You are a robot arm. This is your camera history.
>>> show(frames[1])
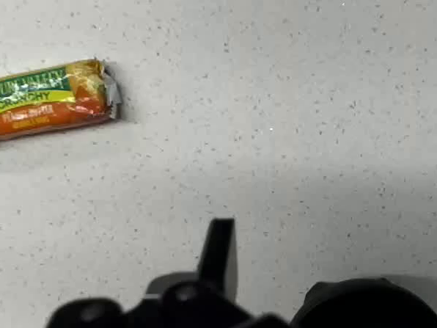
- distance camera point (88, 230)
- 42.4 cm.
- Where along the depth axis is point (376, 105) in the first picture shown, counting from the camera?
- 38.6 cm.
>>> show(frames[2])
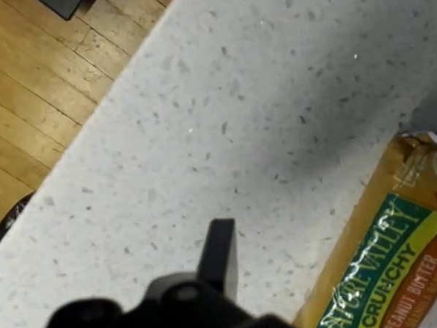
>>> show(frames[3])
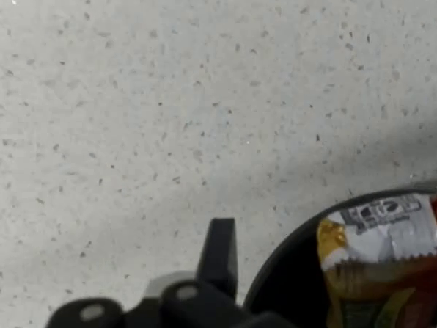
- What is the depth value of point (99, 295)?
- 25.8 cm.
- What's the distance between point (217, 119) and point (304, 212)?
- 5.7 cm.
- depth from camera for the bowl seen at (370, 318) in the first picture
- 38.1 cm.
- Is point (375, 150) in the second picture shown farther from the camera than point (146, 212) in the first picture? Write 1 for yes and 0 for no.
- 0
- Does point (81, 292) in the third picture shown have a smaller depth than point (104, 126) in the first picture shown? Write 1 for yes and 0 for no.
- 1
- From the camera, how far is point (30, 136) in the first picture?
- 41.1 cm.
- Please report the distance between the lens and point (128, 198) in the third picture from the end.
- 41.6 cm.
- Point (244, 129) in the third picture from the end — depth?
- 39.7 cm.
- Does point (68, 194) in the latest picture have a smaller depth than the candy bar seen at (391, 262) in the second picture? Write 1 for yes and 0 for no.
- 0
